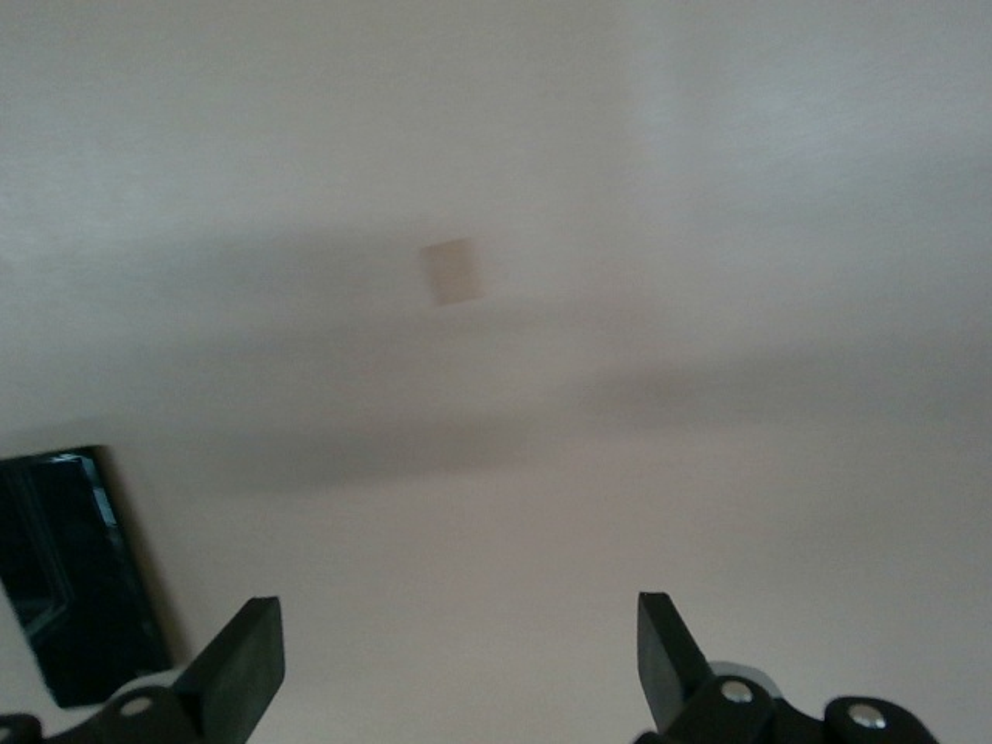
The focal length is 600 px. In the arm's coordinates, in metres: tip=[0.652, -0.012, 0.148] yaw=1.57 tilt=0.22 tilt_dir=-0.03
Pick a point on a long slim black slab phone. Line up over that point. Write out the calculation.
Long slim black slab phone: pixel (72, 572)
Spot straight below the gripper: (482, 407)
Offset right in the picture: about -0.231 m
Offset up in the picture: about -0.090 m
Picture right, in the arm's axes = (cos(yaw), sin(yaw)) = (cos(1.57), sin(1.57)) = (0.001, 1.000)
Picture up, in the arm's axes = (-sin(yaw), cos(yaw)) = (-1.000, 0.001)
Move = offset right * picture right + offset up * picture up = -0.231 * (0.001, 1.000) + (-0.090) * (-1.000, 0.001) = (0.090, -0.231) m
Target = tip + move = (0.652, -0.012) + (0.090, -0.231) = (0.742, -0.243) m
Distance to move = sqrt(0.090^2 + (-0.231)^2) = 0.248 m
Lined up before the move (within 0.02 m)? 0.248 >= 0.02, so no
